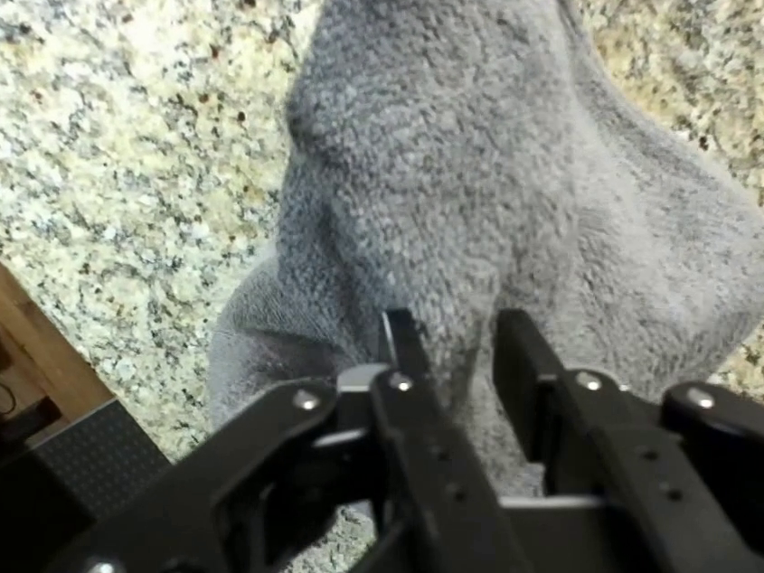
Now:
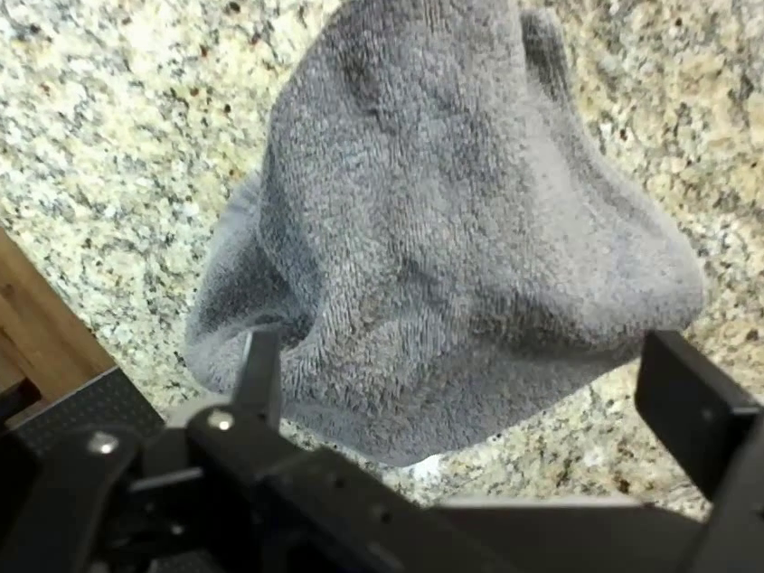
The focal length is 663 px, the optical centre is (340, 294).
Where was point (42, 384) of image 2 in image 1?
[62, 403]
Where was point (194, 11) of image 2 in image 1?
[204, 6]
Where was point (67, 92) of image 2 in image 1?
[61, 100]
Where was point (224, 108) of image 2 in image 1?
[238, 117]
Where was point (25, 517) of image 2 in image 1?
on the gripper
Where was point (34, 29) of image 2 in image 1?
[24, 29]
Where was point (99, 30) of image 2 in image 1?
[96, 29]
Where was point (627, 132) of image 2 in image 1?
[708, 140]
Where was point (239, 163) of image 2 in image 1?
[254, 178]
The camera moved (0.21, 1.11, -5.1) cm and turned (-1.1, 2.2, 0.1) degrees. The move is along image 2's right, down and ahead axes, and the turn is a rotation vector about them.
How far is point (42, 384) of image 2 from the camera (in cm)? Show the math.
In image 1: (62, 403)
Lens distortion: small
Without the rotation = (62, 403) rotated by (1.1, -2.2, -0.1) degrees = (33, 392)
Disparity in x = 33 - 42 = -9 px, too small to triangulate
Depth by eye ≈ 147.9 cm
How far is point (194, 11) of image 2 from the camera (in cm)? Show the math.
In image 1: (204, 6)
Lens distortion: small
Without the rotation = (204, 6) rotated by (1.1, -2.2, -0.1) degrees = (175, -12)
Disparity in y = -12 - 11 = -23 px
Pixels from centre = -12 - 294 = -306 px
Depth = (focal length × move down - pixels from centre × move ahead) / disparity = (663 × 1.11 - (-306) × (-5.1)) / (-23) = (735.93 - 1560.6) / (-23) = -824.67 / (-23) = 35.9 cm
